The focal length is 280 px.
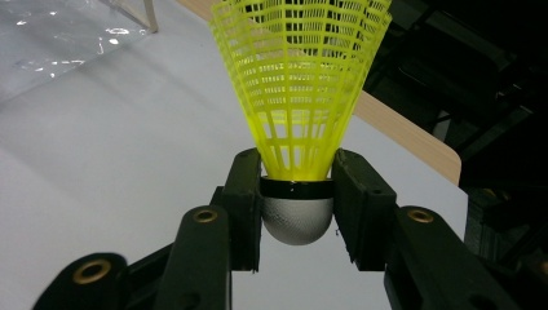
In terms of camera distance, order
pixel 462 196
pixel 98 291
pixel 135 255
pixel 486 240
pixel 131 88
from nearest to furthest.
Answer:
pixel 98 291, pixel 135 255, pixel 131 88, pixel 462 196, pixel 486 240

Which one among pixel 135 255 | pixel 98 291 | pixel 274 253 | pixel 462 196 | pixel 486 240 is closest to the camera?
pixel 98 291

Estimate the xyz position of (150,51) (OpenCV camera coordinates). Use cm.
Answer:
(-16.3, -13.8, 37.2)

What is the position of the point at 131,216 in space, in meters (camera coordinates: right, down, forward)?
(-0.131, 0.057, 0.258)

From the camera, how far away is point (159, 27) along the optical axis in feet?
1.313

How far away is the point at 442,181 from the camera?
0.382 m

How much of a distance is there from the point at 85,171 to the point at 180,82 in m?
0.153

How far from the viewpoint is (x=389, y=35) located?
1.807 metres

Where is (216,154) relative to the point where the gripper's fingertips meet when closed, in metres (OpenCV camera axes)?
(-0.073, -0.007, 0.204)

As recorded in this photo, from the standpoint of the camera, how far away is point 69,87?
31.2cm

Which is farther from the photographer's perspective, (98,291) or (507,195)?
(507,195)

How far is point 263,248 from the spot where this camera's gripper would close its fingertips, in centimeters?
18.5

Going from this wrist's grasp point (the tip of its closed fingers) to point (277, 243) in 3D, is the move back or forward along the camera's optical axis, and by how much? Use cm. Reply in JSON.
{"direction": "forward", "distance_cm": 16.9}

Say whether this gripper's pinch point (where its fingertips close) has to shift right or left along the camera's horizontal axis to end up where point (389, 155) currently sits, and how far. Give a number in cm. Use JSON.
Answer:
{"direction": "right", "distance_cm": 15.0}

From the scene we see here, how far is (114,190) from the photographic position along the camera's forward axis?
0.875 ft

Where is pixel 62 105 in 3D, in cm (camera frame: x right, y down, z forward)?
(-22.5, -5.3, 29.8)

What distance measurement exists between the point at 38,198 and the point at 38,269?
6.2 centimetres

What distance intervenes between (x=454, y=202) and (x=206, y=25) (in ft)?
1.429

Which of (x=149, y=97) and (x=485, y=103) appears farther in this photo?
(x=485, y=103)

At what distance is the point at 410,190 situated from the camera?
361 mm

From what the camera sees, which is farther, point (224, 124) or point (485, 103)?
point (485, 103)

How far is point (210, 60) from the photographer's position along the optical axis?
15.43 inches

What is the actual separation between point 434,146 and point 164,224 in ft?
1.357

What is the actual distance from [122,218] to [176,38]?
0.266 metres

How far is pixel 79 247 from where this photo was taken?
23.5 centimetres

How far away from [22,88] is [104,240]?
196 millimetres

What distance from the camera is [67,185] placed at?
0.846 feet
